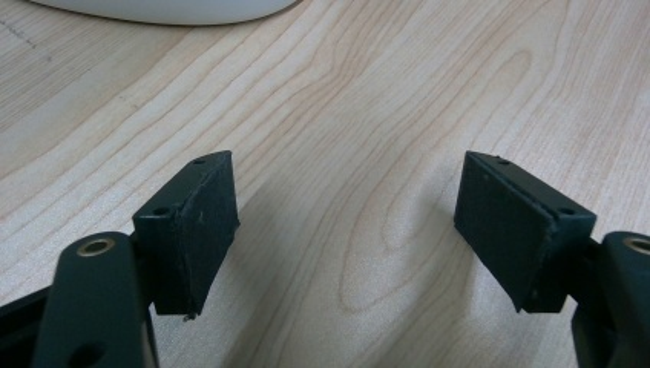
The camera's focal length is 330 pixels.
the spot at pixel (267, 324) depth (from camera): 91 millimetres
the spot at pixel (141, 259) distance from lens: 67 millimetres
foreground pick, the spot at pixel (124, 308) vs the spot at pixel (207, 19): the spot at pixel (124, 308)
the spot at pixel (472, 63) distance from lens: 133 millimetres
direct distance the spot at pixel (207, 19)–the spot at pixel (472, 63): 109 millimetres
the spot at pixel (342, 351) or the spot at pixel (60, 100) nearer camera: the spot at pixel (342, 351)
measured distance the spot at pixel (60, 100) to the spot at pixel (141, 259): 95 millimetres
